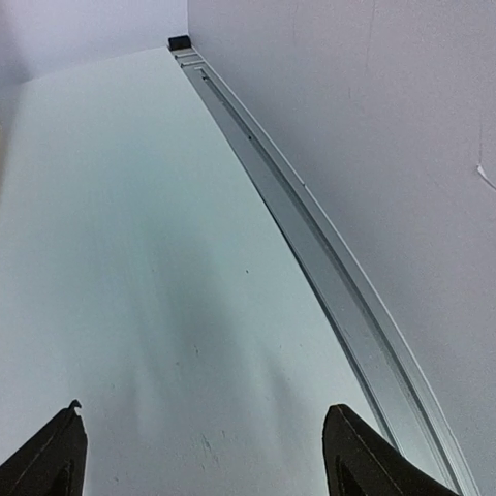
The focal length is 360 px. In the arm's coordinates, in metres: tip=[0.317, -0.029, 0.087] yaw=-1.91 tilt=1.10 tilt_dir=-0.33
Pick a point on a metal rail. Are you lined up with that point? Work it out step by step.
Metal rail: pixel (317, 249)
Going straight down, the gripper lands at: (209, 450)
Error right in the picture: about 0.079 m
Error up in the picture: about 0.128 m
Picture right, in the arm's axes = (cos(yaw), sin(yaw)) = (cos(-1.91), sin(-1.91)) = (-0.333, -0.943)
Picture up, in the arm's axes = (-sin(yaw), cos(yaw)) = (0.943, -0.333)
Move = error right * picture right + error up * picture up = 0.079 * (-0.333, -0.943) + 0.128 * (0.943, -0.333) = (0.094, -0.117) m
Target = tip + move = (0.317, -0.029) + (0.094, -0.117) = (0.411, -0.146) m
Distance to move = sqrt(0.094^2 + (-0.117)^2) = 0.150 m
Lined up (within 0.02 m)? 0.150 >= 0.02, so no
